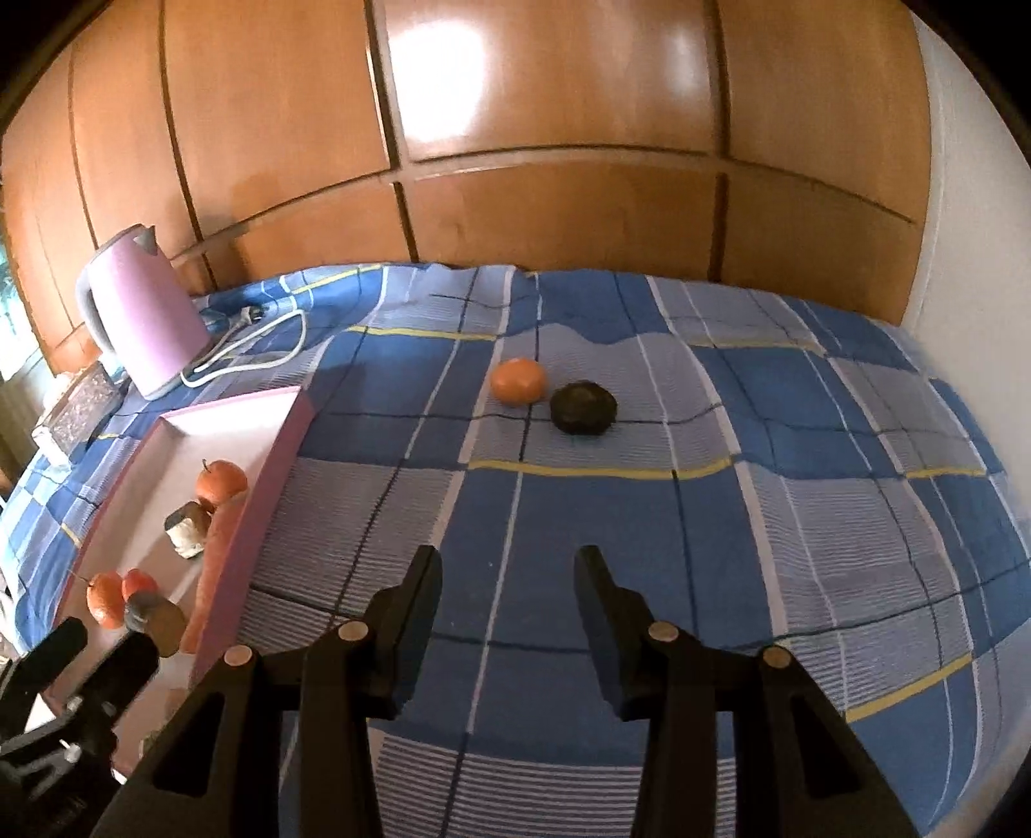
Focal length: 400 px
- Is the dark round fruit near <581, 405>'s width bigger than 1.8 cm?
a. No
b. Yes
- b.
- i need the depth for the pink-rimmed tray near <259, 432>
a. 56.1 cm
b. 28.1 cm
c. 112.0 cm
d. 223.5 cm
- b.
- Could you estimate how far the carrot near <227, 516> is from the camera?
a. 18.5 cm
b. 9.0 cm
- a.
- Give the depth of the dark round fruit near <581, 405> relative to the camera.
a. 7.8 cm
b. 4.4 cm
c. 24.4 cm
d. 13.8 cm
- c.
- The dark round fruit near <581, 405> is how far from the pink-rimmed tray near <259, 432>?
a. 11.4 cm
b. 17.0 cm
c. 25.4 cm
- c.
